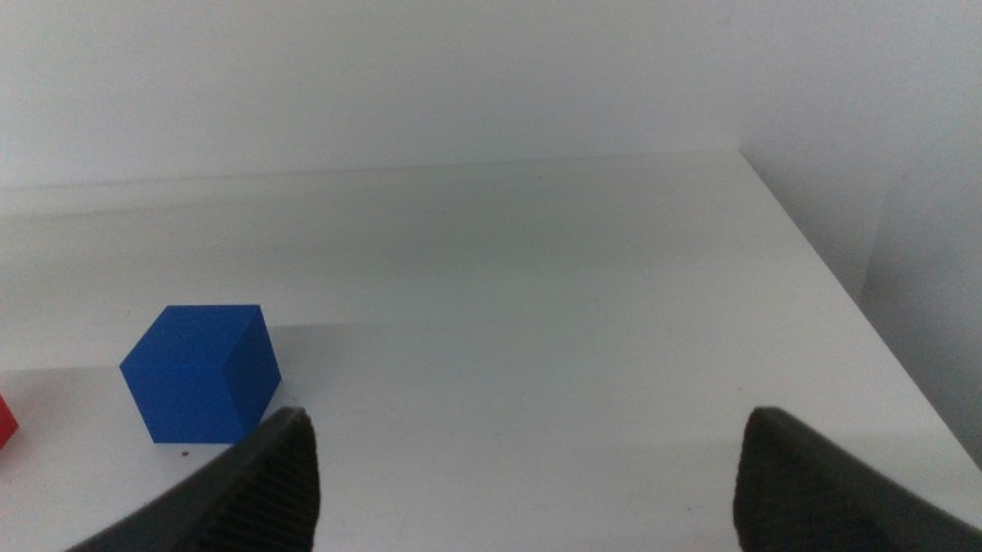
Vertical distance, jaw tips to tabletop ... 151mm
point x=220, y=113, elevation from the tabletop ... 60mm
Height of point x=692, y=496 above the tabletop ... 0mm
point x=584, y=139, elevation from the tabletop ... 18mm
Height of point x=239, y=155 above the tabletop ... 21mm
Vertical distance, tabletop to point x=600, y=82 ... 69mm
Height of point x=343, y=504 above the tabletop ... 0mm
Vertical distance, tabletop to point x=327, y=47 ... 110mm
